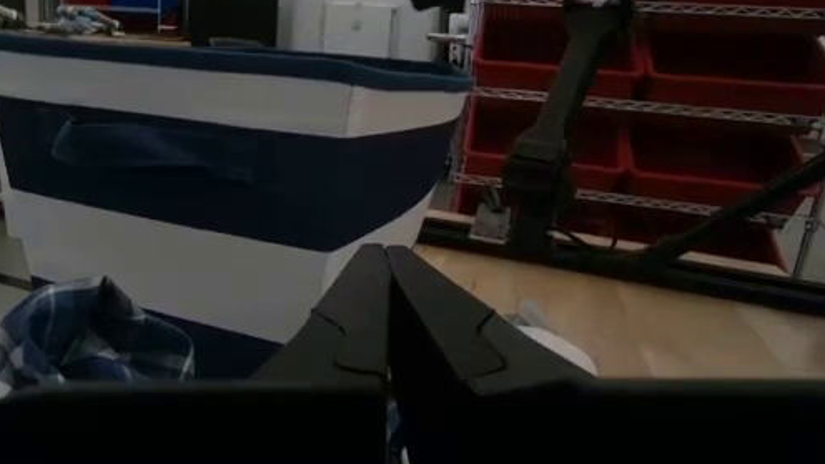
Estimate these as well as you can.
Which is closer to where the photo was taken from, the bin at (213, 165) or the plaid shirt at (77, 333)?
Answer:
the plaid shirt
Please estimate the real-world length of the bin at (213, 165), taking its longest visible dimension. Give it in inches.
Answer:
about 11.2 in
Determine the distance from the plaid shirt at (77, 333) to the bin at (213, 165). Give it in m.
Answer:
about 0.121 m
